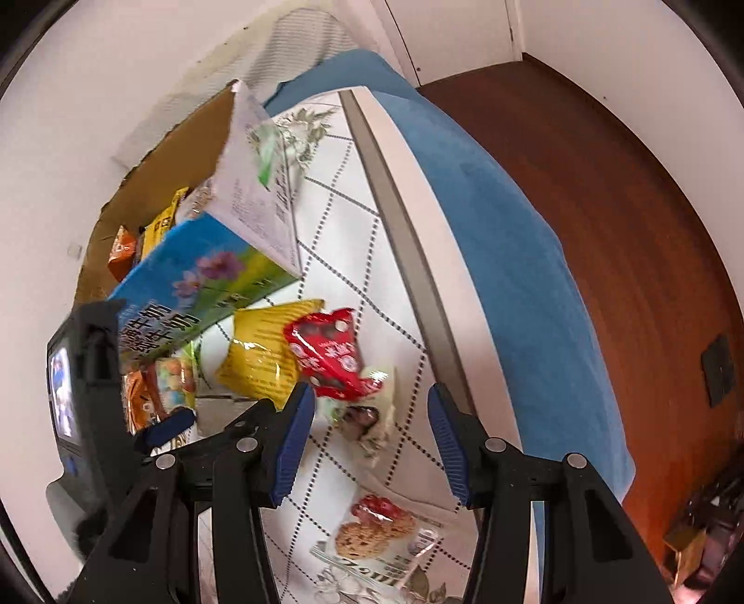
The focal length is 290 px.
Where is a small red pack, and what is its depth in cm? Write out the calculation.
Location: (321, 340)
Edge pixels: (314, 313), (350, 400)
Size in the image = √((350 - 314)² + (400 - 313)²) = 94 px
True size ≈ 5.9 cm
Depth = focal length · true size / size in the image = 290 · 5.9 / 94 = 18.2 cm
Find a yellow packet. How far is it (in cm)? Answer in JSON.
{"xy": [161, 225], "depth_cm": 27.0}
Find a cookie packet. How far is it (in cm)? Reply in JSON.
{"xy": [381, 541], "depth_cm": 14.1}
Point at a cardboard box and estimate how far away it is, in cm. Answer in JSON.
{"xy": [226, 259], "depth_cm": 16.5}
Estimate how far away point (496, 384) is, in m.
0.146
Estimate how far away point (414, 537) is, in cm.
13.9
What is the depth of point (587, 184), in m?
0.784
